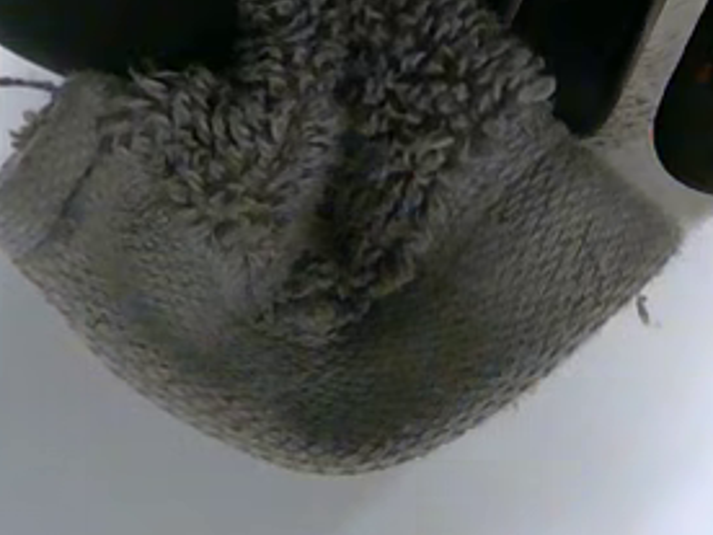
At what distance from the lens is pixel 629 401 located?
20.9 cm

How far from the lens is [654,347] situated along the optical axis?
8.53 inches

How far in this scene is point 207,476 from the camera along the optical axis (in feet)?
0.555

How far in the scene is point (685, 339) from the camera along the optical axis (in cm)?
22.1

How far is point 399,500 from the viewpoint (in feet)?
0.595

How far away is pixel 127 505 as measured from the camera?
163 mm

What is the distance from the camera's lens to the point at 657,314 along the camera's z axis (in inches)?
8.66

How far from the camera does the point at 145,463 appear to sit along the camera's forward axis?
166 millimetres

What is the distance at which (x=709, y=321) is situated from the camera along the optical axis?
225 mm
